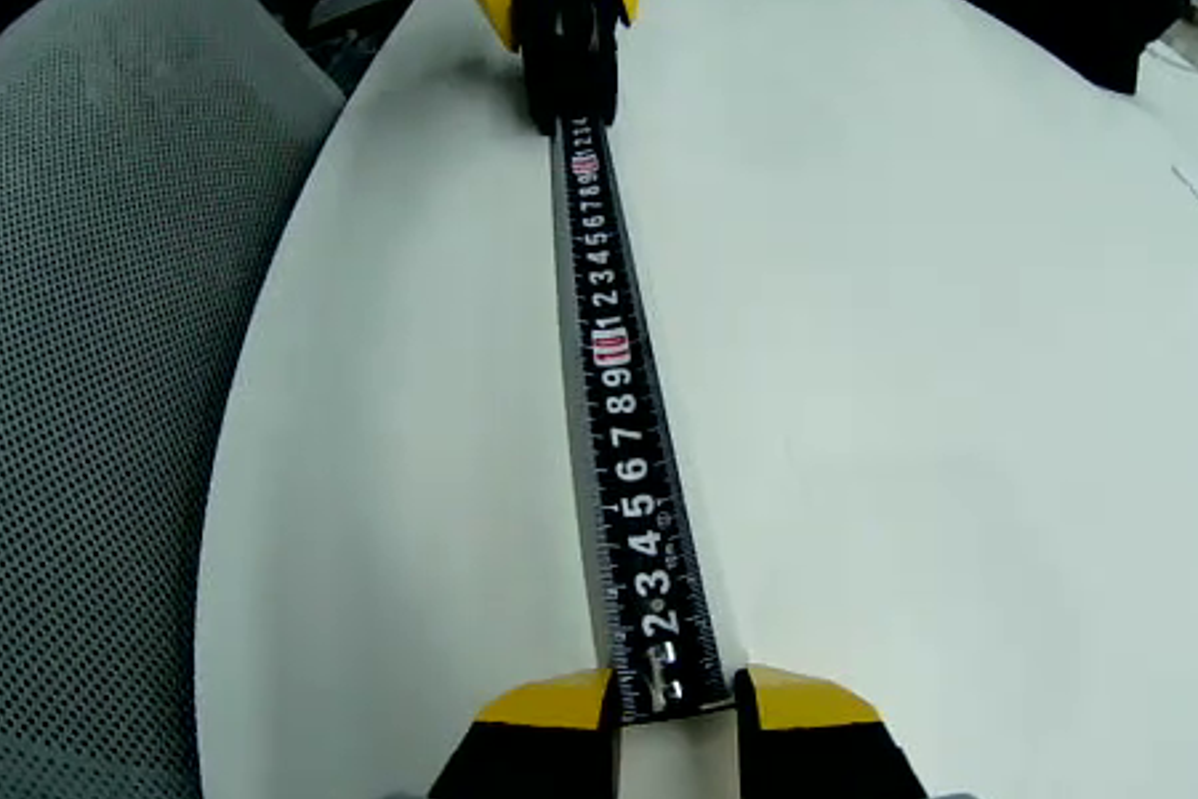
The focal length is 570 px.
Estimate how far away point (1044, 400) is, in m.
0.17
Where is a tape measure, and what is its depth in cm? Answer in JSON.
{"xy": [634, 531], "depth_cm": 13.8}
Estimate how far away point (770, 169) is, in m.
0.23
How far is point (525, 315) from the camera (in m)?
0.19
